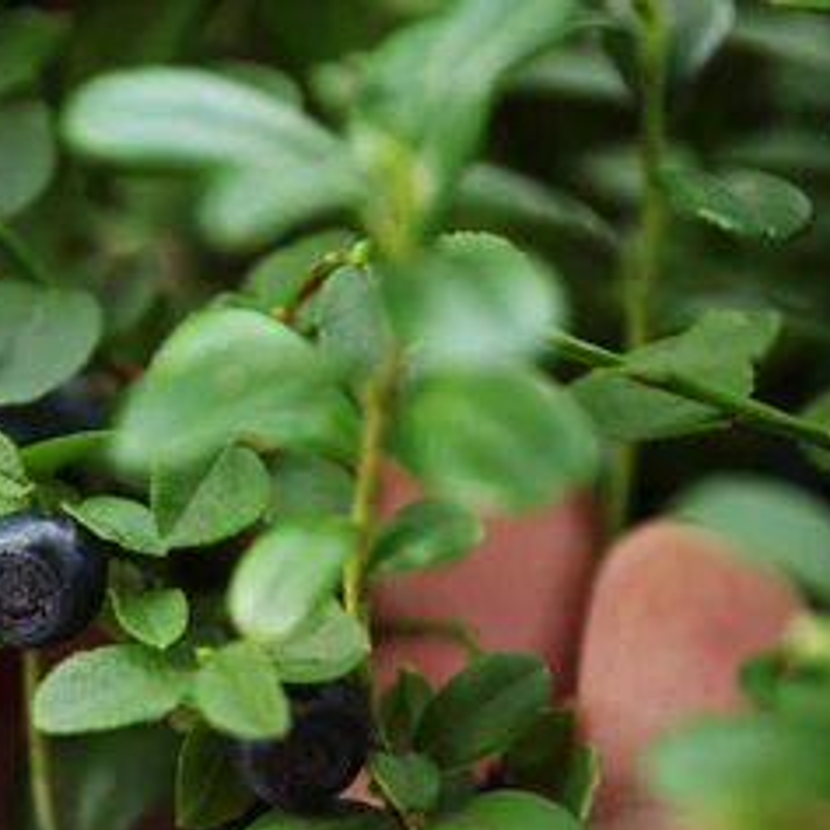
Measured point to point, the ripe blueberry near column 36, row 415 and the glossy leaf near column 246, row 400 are 4.7 cm apart.
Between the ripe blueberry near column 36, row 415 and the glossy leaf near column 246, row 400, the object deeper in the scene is the ripe blueberry.
